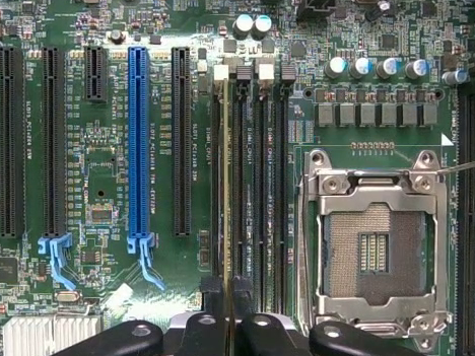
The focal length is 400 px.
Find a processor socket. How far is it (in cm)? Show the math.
Location: (379, 278)
Edges: (315, 249), (447, 251)
Size in pixels = √((447 − 315)² + (251 − 249)²) = 132 px
Real size ≈ 6.8 cm
Distance = focal length × real size / size in pixels = 400 × 6.8 / 132 = 20.6 cm
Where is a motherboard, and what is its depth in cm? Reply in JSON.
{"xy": [185, 128], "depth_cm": 19.4}
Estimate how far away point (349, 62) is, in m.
0.199
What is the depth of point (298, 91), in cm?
19.8
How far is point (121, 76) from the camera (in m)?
0.196
